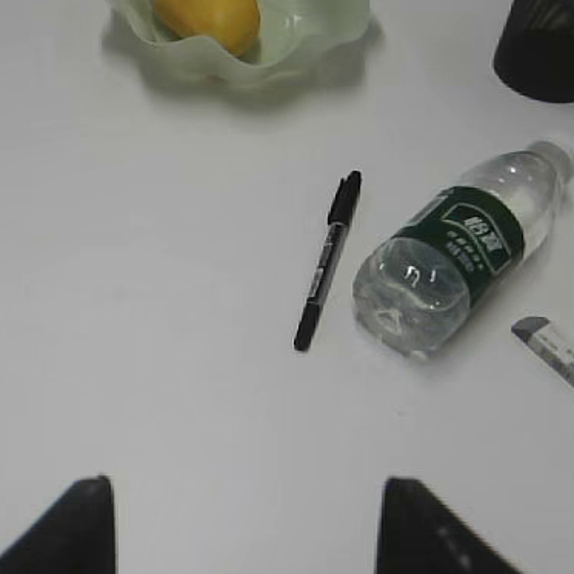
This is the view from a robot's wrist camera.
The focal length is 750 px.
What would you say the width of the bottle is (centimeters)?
5.4
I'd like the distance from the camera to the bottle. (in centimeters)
37.9
